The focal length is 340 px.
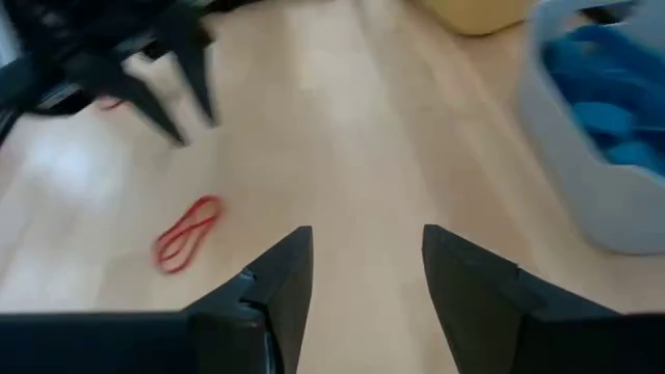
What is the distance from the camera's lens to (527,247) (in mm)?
238

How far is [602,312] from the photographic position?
0.190ft

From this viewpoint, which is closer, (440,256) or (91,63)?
(440,256)

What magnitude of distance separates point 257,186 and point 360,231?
4.20 inches

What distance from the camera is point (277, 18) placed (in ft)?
1.62

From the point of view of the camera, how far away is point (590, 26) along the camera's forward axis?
0.26m

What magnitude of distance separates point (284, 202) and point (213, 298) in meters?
0.23

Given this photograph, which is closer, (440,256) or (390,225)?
(440,256)

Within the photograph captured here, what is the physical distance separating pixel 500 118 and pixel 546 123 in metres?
0.05

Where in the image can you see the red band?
[187,233]

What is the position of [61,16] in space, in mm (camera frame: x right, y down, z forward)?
(-174, -111, 216)

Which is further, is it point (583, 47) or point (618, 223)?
point (583, 47)

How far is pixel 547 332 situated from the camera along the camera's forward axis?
0.170ft

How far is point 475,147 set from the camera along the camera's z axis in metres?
0.30

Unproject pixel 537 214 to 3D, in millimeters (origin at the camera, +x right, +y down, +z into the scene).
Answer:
(153, 20, 252)

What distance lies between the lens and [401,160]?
0.989 feet

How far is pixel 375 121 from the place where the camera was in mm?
336

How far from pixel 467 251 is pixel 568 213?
0.22 meters
